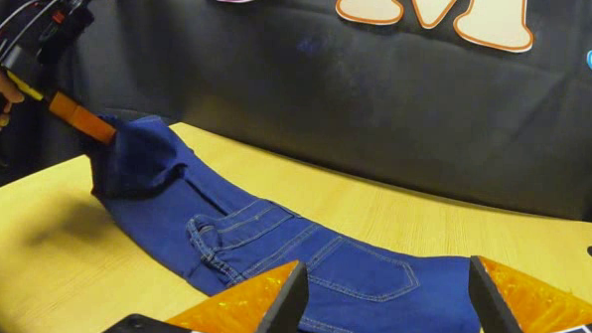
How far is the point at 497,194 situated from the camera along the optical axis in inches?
21.62

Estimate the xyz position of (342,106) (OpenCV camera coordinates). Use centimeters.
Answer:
(8.8, -13.1, 60.4)

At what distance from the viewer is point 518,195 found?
1.735 feet

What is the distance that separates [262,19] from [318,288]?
546 millimetres

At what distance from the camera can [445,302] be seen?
0.304 m

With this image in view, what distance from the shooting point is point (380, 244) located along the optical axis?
466 mm

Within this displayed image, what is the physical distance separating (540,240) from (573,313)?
0.535 m

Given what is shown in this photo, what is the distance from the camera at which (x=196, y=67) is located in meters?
0.700

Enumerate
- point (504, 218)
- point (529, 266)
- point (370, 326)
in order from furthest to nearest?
point (504, 218) > point (529, 266) > point (370, 326)

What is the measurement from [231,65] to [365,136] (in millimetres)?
340

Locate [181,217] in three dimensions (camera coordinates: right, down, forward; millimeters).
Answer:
(-175, 87, 450)

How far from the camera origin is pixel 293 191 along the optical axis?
59.6 cm

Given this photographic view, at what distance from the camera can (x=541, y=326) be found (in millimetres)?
66

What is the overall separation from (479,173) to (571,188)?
0.714ft

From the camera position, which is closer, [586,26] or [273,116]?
[586,26]

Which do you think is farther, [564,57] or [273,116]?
[273,116]

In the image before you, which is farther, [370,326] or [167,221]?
[167,221]

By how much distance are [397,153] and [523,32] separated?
358 mm

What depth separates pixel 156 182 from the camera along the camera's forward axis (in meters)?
0.501

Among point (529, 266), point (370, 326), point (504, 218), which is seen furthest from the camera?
point (504, 218)

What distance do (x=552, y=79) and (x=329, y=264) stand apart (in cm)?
50.6

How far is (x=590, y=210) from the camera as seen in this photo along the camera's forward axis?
47.0cm

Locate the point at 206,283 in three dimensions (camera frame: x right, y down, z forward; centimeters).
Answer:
(-11.4, 15.5, 34.2)
